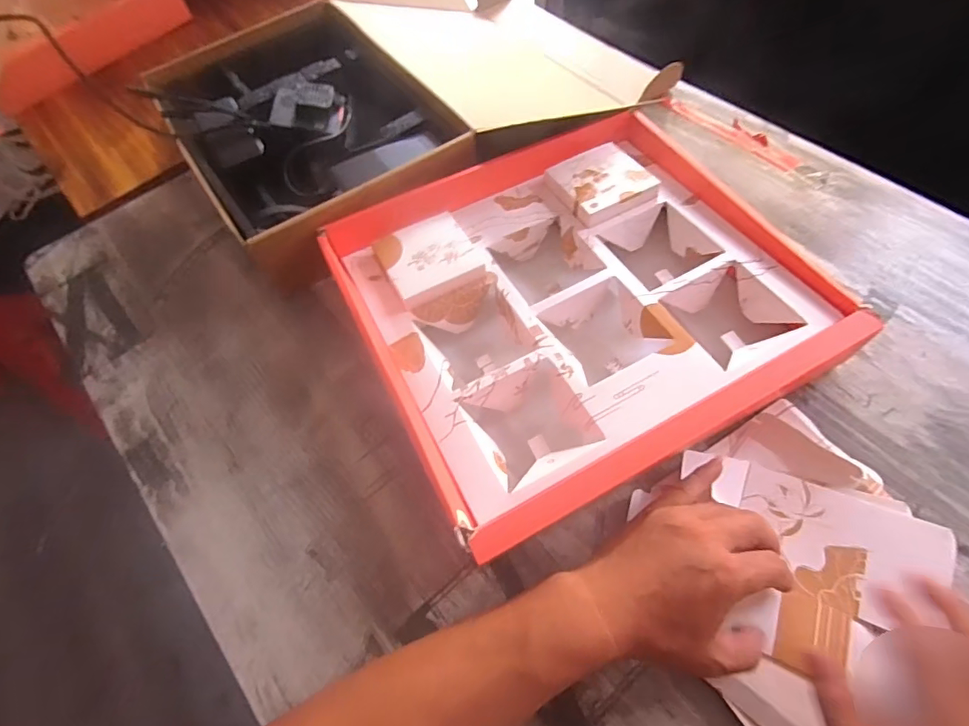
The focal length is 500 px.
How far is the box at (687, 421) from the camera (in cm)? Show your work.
Edges: (453, 525), (859, 298)
Real size ≈ 43.6 cm
Apparent size = √((859 - 453)² + (525 - 298)²) = 465 px
Depth = focal length × real size / apparent size = 500 × 43.6 / 465 = 46.9 cm
